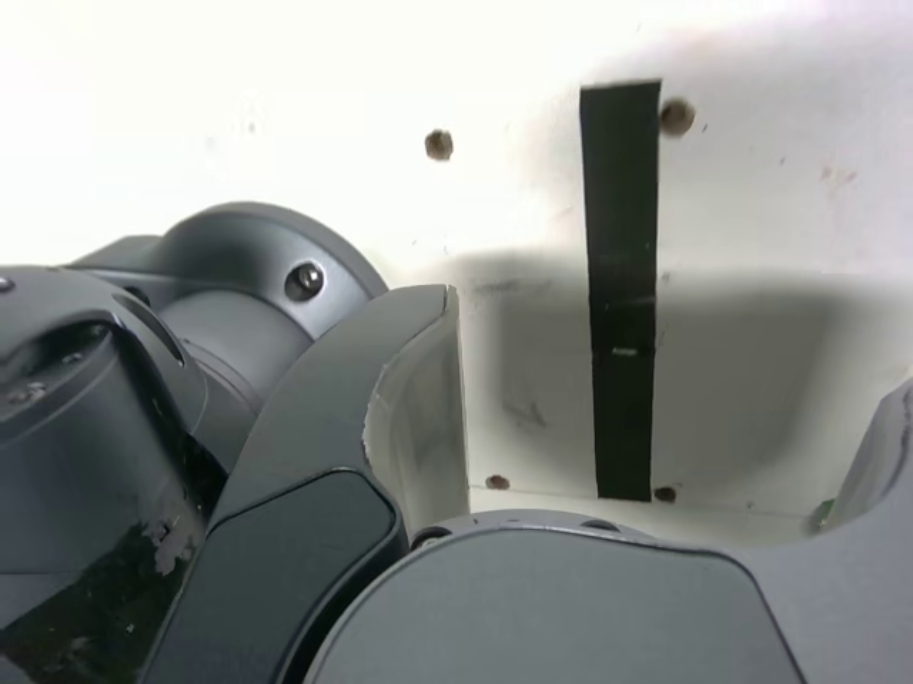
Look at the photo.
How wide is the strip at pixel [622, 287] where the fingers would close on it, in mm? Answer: 19 mm
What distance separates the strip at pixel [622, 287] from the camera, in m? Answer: 0.170 m
